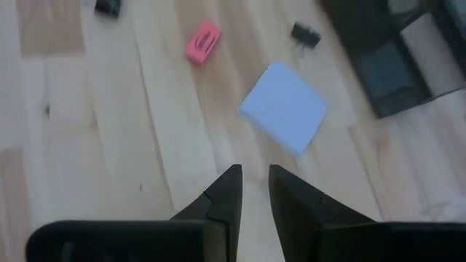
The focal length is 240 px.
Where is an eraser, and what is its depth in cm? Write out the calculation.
Location: (202, 41)
Edges: (194, 37), (212, 49)
Apparent size = sqrt((212 - 194)^2 + (49 - 37)^2) = 22 px
True size ≈ 2.2 cm
Distance = focal length * true size / apparent size = 240 * 2.2 / 22 = 24.0 cm
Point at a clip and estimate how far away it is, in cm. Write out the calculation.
Location: (304, 33)
Edges: (292, 27), (317, 43)
Apparent size = sqrt((317 - 292)^2 + (43 - 27)^2) = 30 px
True size ≈ 3.4 cm
Distance = focal length * true size / apparent size = 240 * 3.4 / 30 = 27.2 cm
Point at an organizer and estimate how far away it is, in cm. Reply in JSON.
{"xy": [397, 54], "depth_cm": 31.8}
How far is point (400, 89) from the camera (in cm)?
25.1
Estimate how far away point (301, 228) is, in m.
0.069
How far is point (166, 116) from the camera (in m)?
0.211
